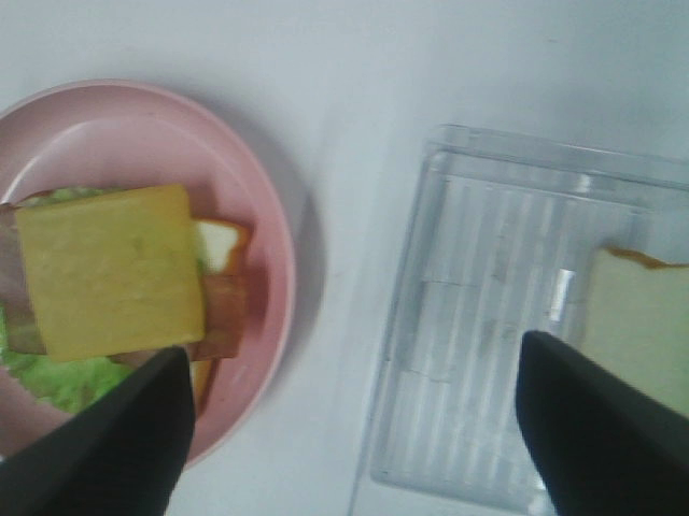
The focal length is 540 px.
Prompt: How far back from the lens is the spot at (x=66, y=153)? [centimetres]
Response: About 29.7 cm.

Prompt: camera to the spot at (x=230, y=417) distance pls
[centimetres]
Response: About 27.6 cm.

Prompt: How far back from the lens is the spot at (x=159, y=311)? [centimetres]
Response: About 26.7 cm.

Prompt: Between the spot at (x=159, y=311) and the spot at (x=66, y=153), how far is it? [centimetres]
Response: About 10.7 cm.

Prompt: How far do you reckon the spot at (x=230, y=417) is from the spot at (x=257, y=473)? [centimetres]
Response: About 4.7 cm.

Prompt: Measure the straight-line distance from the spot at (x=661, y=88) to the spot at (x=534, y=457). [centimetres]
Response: About 24.1 cm.

